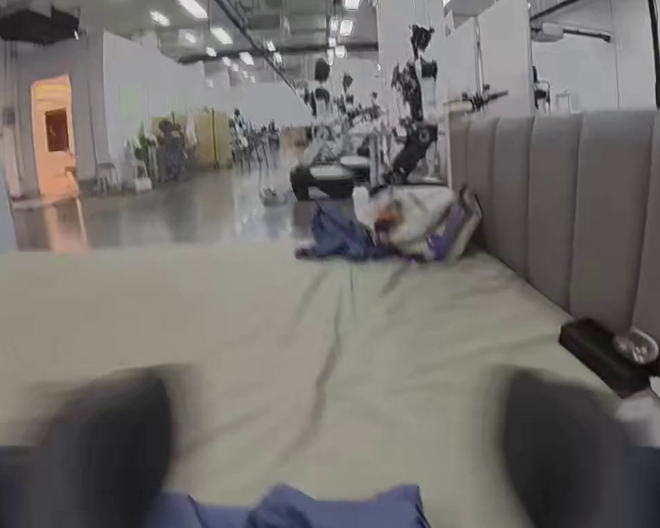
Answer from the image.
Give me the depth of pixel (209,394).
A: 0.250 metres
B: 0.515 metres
B
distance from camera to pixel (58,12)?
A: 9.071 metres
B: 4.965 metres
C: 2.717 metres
B
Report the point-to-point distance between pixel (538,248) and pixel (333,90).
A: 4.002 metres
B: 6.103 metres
A
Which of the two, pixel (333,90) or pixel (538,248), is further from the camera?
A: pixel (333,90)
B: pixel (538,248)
A
